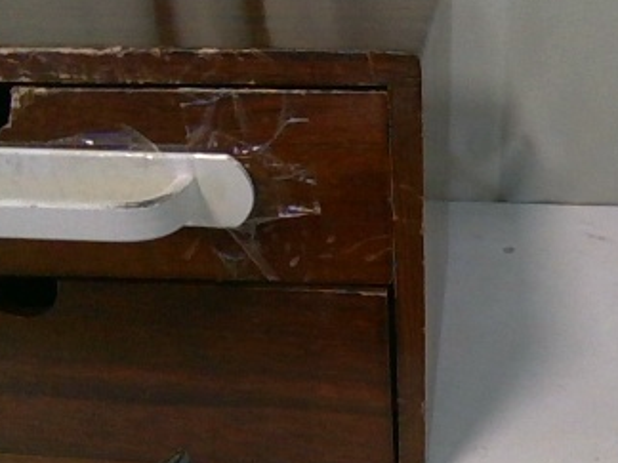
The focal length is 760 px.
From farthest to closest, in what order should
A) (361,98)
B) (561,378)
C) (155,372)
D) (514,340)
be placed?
1. (514,340)
2. (561,378)
3. (155,372)
4. (361,98)

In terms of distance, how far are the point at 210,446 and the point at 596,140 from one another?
403mm

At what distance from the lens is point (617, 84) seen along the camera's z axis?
569 mm

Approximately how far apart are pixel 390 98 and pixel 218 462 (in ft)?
0.650

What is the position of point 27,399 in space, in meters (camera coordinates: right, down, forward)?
(-0.130, 0.079, 0.373)

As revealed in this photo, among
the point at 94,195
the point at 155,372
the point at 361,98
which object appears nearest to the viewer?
the point at 361,98

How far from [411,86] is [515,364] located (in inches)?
9.32

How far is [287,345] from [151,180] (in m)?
0.087

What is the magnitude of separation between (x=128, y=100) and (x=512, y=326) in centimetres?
29.4

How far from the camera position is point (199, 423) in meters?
0.358

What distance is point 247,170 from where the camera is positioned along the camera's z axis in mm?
295

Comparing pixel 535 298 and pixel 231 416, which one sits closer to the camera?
pixel 231 416

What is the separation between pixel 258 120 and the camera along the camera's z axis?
0.939ft

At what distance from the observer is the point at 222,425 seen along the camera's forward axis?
35.6 cm

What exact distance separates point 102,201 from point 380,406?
0.142 metres

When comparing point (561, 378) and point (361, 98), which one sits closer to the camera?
point (361, 98)

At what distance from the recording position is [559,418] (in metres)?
0.397

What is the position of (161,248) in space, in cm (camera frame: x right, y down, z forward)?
(-5.8, 0.8, 31.8)

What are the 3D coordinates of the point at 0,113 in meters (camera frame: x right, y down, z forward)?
(-0.118, -0.045, 0.322)

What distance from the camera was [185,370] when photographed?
0.344 meters

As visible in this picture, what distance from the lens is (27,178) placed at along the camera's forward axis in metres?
0.309

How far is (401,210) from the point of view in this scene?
28.9cm

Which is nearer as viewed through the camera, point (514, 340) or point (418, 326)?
point (418, 326)
